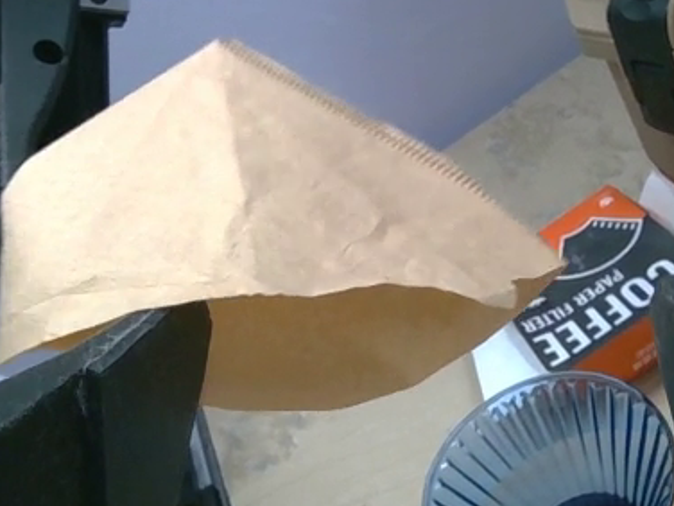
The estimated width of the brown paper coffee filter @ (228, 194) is 7.4 centimeters.
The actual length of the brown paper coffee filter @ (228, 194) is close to 11.6 centimeters.
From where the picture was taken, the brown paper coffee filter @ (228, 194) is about 15.5 centimeters away.
